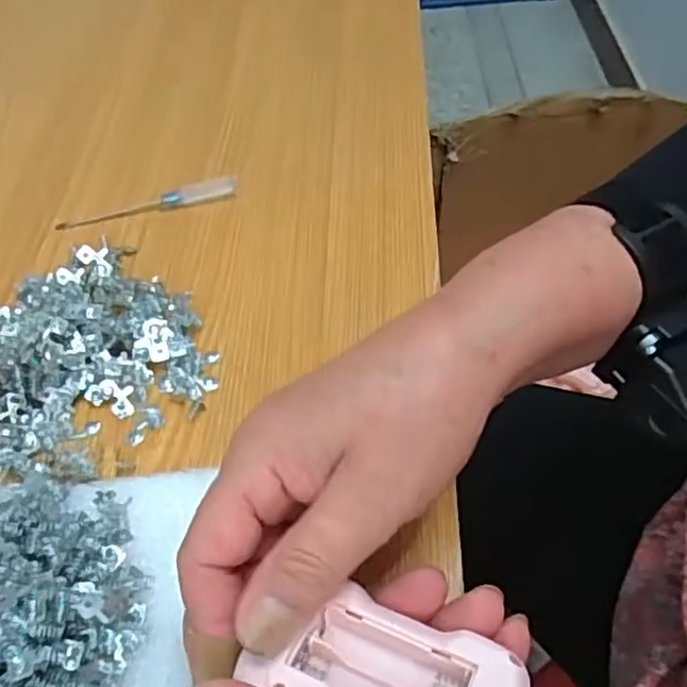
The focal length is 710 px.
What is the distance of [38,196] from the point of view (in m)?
0.48

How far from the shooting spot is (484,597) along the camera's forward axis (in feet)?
0.75

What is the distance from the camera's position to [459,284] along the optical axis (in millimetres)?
252

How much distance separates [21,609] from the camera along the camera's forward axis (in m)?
0.26

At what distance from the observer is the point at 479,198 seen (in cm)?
108.0

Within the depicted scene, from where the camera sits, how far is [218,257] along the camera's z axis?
42.9cm

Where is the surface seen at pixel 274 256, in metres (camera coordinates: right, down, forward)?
(-0.042, -0.052, 0.427)

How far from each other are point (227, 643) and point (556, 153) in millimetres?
986

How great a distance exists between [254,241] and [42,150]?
19.0cm

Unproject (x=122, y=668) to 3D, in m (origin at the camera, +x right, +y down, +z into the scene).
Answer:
(-0.087, 0.128, 0.270)

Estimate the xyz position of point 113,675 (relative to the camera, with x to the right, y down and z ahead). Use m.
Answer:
(-0.090, 0.129, 0.267)

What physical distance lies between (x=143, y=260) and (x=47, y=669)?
24.8 cm

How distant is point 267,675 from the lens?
213mm

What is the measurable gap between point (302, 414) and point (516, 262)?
0.321 ft

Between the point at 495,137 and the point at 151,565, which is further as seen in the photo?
the point at 495,137

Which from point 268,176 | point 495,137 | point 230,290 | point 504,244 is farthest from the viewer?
point 495,137

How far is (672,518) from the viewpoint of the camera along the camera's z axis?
422mm

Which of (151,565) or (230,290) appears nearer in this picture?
(151,565)

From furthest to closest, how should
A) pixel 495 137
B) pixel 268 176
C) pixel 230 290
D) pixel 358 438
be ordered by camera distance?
1. pixel 495 137
2. pixel 268 176
3. pixel 230 290
4. pixel 358 438

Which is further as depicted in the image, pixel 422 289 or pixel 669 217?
pixel 422 289

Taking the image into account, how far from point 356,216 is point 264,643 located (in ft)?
0.96

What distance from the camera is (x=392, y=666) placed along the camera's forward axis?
22.6 centimetres

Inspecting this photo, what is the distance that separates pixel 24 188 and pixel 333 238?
0.22 m
